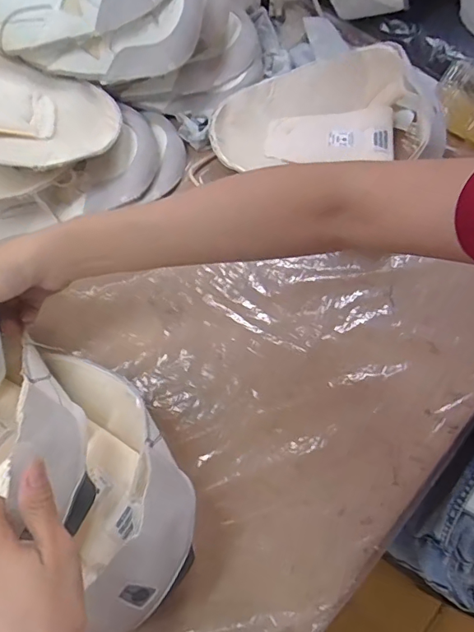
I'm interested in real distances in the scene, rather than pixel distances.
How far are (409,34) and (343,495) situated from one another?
518mm

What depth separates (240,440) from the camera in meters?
0.44

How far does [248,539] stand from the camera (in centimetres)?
40.7

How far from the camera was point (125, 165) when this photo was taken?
0.50 m

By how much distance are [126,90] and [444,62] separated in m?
0.37

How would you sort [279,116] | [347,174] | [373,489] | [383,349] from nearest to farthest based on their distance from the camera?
[347,174]
[373,489]
[383,349]
[279,116]

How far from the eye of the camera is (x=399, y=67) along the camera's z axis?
48.8cm

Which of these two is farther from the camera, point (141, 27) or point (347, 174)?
point (141, 27)

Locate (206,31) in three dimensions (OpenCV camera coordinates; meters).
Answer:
(-0.032, -0.299, 0.507)

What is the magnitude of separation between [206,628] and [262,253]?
0.30 meters

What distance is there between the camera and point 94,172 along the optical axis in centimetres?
49.3

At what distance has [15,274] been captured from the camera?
36.4cm

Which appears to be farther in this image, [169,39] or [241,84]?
[241,84]

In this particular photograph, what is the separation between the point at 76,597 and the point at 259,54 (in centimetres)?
55.4

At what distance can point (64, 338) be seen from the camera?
1.490 ft

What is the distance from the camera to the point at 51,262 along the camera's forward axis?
0.36 meters

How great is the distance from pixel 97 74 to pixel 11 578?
0.47 meters

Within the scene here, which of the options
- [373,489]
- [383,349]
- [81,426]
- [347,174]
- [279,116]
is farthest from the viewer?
[279,116]

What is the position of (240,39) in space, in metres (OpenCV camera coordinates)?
(0.004, -0.310, 0.540)

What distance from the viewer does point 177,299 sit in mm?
488

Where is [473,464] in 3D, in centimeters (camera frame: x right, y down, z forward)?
(24.2, 15.2, 49.3)

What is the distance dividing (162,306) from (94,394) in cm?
11.5

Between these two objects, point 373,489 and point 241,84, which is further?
point 241,84
